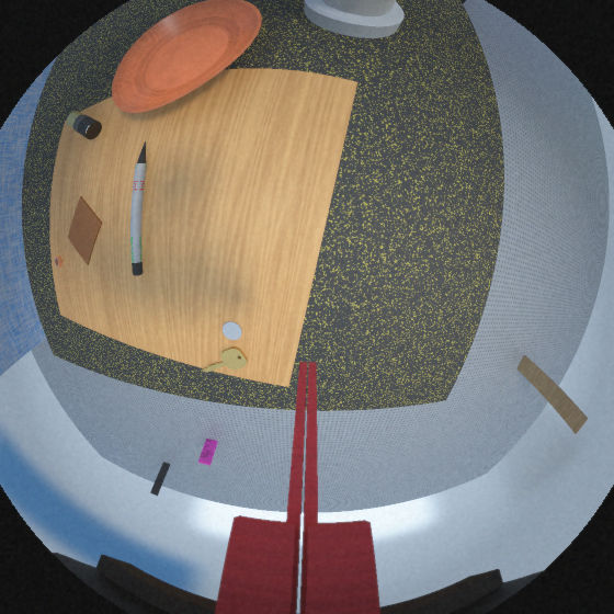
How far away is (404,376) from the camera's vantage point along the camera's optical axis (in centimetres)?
20.9

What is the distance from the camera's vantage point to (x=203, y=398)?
222 mm

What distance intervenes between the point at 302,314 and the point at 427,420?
2.10 meters

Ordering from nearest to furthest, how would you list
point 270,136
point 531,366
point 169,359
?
point 270,136 → point 169,359 → point 531,366

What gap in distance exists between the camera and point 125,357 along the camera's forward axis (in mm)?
204

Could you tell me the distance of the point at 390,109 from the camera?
11.4cm

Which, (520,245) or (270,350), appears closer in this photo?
(270,350)

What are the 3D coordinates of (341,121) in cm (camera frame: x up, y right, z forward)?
(13.6, 2.5, 12.0)

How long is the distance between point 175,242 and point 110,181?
109 mm

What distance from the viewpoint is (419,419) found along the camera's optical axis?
1616 mm

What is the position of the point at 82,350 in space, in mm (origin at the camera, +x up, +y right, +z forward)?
(-65, -339, 205)

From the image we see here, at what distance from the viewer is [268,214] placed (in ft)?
0.49

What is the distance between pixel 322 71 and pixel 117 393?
268.0 centimetres

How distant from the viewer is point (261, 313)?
179mm

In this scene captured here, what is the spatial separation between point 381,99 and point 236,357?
0.26 m

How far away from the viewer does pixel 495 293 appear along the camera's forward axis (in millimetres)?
1156

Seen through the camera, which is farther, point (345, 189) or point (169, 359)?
point (169, 359)
